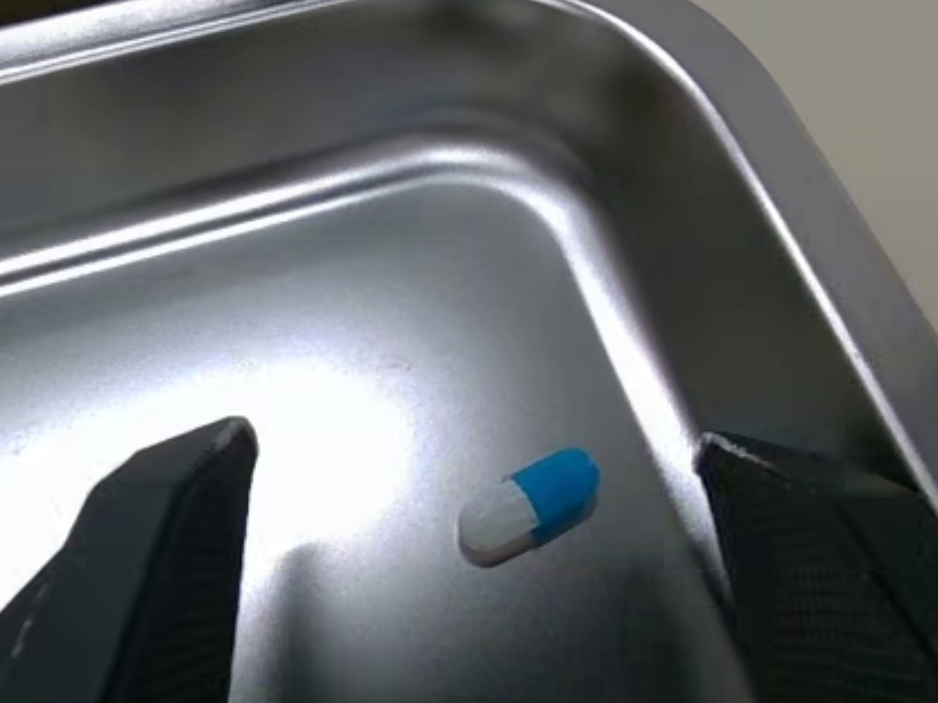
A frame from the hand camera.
**need width of the blue-white capsule seen at <530, 502>**
1.0 centimeters

**How much does the blue-white capsule seen at <530, 502> measure along its longest side?**
2.1 centimeters

